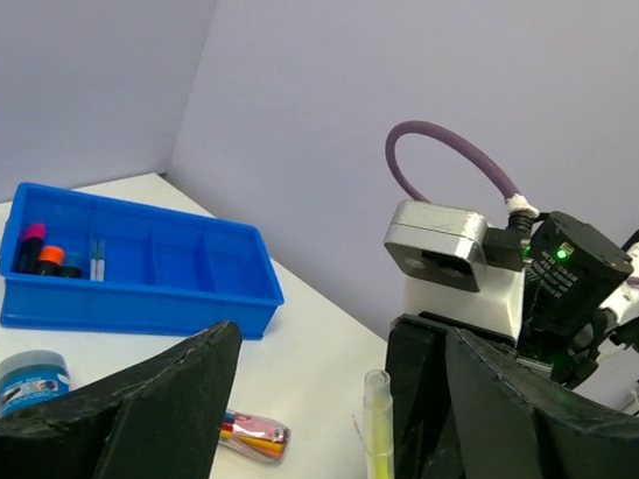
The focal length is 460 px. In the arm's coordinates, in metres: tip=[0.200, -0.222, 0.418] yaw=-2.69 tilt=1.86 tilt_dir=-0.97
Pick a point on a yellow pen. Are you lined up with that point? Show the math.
Yellow pen: pixel (377, 451)
Spot straight below the gripper: below the image
Error right in the image ~ 0.048 m
Error up in the image ~ 0.014 m
Image right, in the arm's axes = (cos(yaw), sin(yaw)) = (cos(-2.69), sin(-2.69)) = (-0.900, -0.436)
Image up, in the arm's axes = (-sin(yaw), cos(yaw)) = (0.436, -0.900)
Move = error right * image right + error up * image up = 0.048 * (-0.900, -0.436) + 0.014 * (0.436, -0.900) = (-0.037, -0.034) m
Target = tip + move = (0.200, -0.222) + (-0.037, -0.034) = (0.163, -0.256) m
Length of the move = sqrt((-0.037)**2 + (-0.034)**2) = 0.050 m
Lined up (within 0.02 m)? 0.050 >= 0.02, so no
